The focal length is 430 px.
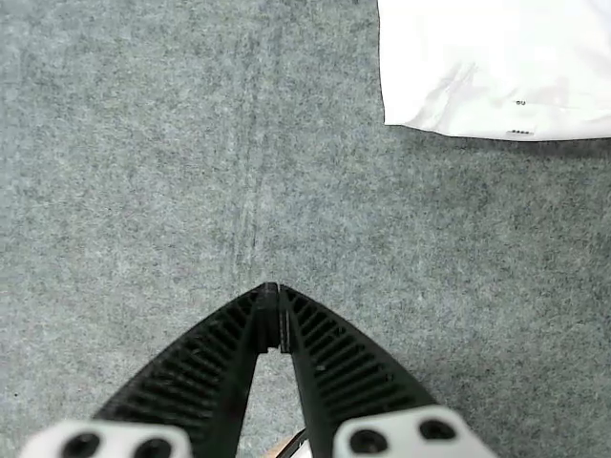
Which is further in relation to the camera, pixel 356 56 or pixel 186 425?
pixel 356 56

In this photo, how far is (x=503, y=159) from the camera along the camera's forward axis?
22.6 centimetres

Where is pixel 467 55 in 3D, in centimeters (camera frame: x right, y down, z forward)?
(8.6, -8.4, 21.8)

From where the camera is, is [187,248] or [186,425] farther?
[187,248]

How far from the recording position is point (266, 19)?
22.8 cm

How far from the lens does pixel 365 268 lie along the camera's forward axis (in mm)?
237

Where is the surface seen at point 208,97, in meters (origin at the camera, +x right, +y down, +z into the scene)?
(-0.046, -0.069, 0.235)

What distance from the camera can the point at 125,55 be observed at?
237 millimetres

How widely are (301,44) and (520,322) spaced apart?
7.36 inches

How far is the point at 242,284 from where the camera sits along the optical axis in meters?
0.244

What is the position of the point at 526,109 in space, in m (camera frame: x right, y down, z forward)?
(0.114, -0.057, 0.215)

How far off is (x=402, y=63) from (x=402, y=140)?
0.038m

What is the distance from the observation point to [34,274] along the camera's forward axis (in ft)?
0.842

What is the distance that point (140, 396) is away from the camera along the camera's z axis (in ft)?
0.279

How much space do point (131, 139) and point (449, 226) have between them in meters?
0.180

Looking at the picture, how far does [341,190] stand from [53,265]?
0.172 metres

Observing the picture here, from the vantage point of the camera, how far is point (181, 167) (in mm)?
241

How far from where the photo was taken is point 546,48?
21.3cm

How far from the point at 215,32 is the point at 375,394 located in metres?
0.206

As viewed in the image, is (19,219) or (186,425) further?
(19,219)

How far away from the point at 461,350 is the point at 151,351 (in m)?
0.175
